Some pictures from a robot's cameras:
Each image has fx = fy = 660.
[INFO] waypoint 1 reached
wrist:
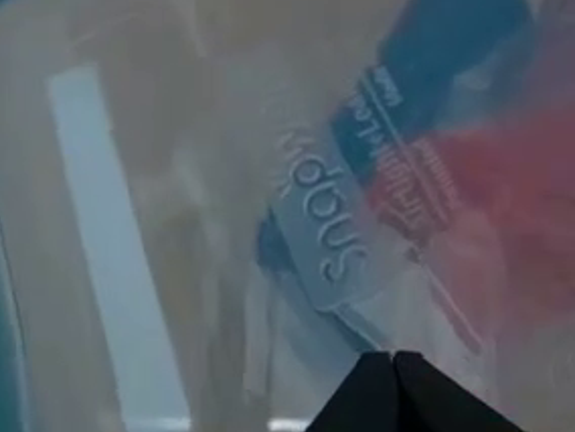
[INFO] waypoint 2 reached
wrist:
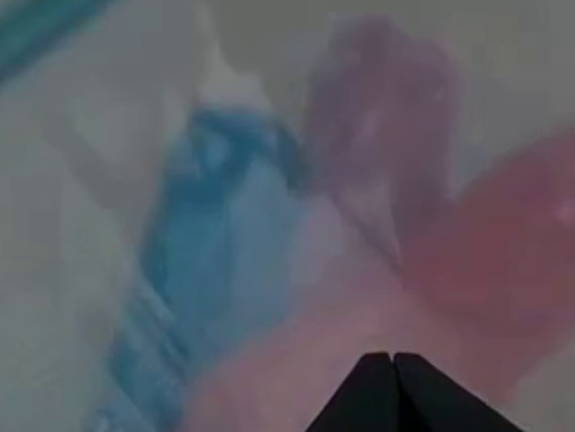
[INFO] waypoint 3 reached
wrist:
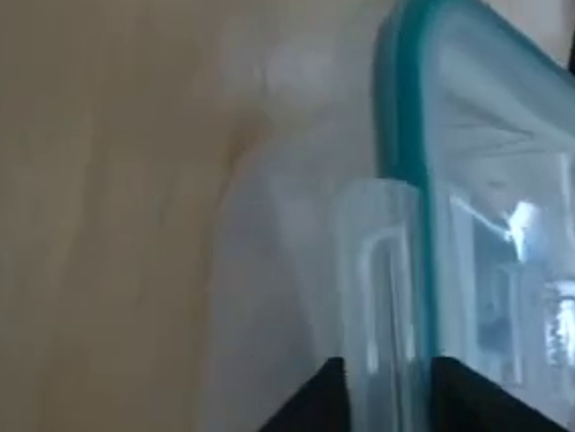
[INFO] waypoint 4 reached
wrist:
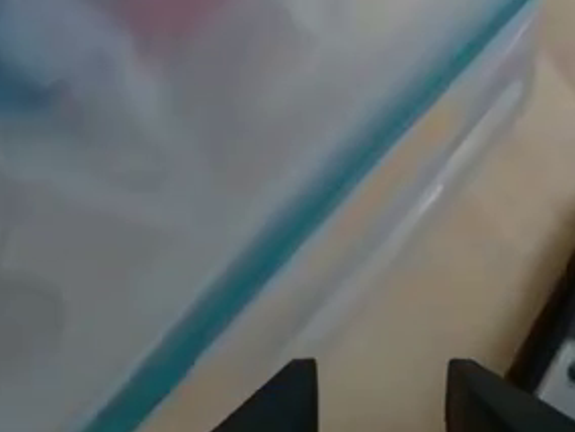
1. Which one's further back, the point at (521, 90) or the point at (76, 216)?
the point at (521, 90)
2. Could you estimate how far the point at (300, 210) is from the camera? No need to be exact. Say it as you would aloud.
twenty-three centimetres
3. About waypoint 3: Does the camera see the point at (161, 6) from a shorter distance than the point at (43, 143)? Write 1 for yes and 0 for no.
0
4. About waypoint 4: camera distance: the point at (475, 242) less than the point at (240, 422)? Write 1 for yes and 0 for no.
0
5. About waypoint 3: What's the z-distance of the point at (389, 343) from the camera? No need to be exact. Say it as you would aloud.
ten centimetres
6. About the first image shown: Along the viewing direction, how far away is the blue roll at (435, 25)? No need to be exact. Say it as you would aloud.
twenty-three centimetres
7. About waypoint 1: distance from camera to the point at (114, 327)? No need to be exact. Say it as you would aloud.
twenty-one centimetres
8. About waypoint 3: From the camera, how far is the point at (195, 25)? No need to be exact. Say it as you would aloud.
nineteen centimetres
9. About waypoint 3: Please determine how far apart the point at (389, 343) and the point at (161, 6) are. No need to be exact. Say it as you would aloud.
twelve centimetres
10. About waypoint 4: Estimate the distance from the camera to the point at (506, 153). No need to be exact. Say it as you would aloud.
twenty-seven centimetres
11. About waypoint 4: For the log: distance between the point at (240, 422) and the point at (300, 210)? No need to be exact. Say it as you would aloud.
fifteen centimetres
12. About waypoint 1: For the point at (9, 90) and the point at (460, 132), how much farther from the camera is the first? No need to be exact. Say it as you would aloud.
six centimetres
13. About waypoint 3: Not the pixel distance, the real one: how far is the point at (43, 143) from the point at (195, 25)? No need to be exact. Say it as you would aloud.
six centimetres
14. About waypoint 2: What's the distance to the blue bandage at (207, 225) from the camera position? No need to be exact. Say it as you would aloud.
twenty-three centimetres
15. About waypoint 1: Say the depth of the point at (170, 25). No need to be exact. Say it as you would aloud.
twenty-six centimetres
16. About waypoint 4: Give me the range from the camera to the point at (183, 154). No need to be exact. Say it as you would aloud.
twenty-one centimetres
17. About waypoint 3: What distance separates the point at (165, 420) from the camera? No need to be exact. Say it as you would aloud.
sixteen centimetres
